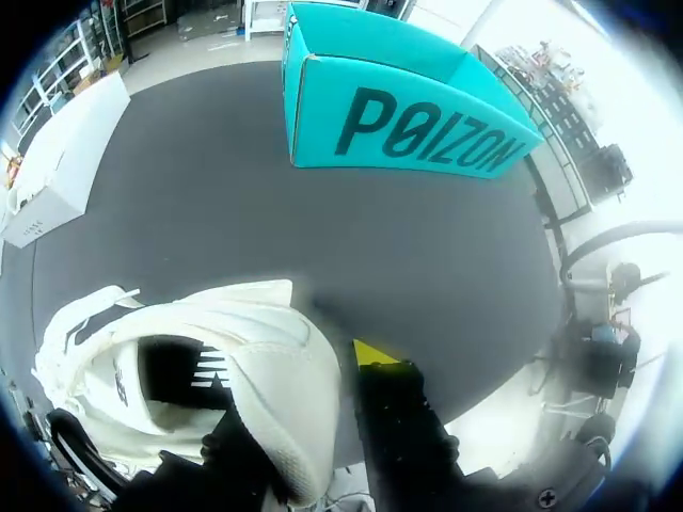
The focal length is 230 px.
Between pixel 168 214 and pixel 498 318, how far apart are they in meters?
0.502

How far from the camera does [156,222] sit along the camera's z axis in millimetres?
214

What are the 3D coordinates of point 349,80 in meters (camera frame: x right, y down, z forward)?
(0.013, -0.151, 0.149)

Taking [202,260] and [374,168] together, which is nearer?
[202,260]

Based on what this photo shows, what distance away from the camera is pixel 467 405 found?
240 mm

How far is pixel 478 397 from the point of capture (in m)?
0.247

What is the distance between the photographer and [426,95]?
0.547ft

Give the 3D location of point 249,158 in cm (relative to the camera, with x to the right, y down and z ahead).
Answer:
(-11.2, -13.0, 26.0)

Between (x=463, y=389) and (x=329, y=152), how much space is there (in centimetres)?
37.1

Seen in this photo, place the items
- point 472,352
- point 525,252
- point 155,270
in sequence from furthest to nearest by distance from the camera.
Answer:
point 525,252 → point 472,352 → point 155,270

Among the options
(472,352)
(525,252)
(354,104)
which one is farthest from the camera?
(525,252)

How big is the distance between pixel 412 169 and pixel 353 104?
16.3cm

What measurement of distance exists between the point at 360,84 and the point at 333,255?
18.0 cm

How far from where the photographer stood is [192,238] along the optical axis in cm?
22.2

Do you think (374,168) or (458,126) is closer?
(458,126)

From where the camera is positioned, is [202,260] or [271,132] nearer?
[202,260]

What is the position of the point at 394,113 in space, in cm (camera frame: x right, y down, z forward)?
(6.2, -14.9, 19.3)

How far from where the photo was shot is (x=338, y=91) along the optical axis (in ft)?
0.523

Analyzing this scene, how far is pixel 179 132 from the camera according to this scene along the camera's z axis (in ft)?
0.814

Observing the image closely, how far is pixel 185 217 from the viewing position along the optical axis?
8.85 inches

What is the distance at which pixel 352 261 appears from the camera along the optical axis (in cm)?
25.5

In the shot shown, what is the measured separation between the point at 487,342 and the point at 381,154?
0.317 metres

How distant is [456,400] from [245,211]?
0.377 metres
